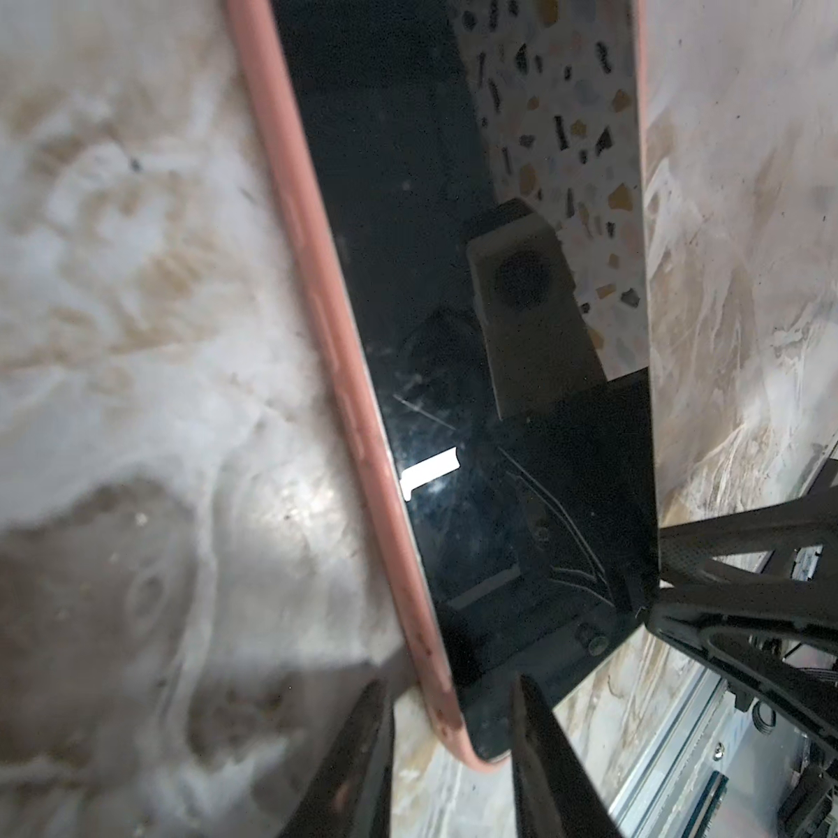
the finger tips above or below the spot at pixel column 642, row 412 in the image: below
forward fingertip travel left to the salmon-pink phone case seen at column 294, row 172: 12 mm
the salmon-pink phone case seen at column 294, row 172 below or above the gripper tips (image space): above
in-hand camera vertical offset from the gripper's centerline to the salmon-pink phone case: up by 89 mm
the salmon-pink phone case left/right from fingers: left by 21 mm
